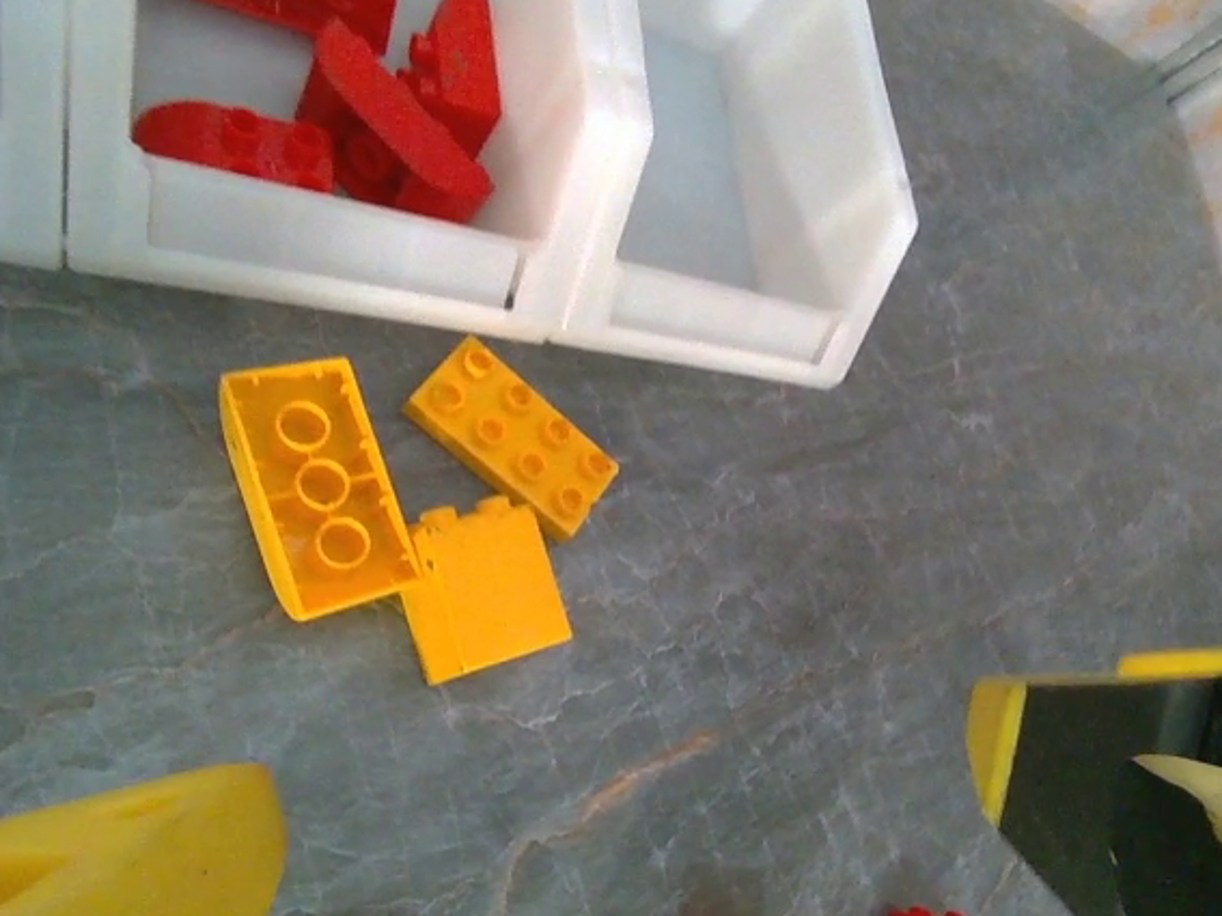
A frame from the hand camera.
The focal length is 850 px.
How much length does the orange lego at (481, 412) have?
62 millimeters.

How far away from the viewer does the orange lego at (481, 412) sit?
258 millimeters.

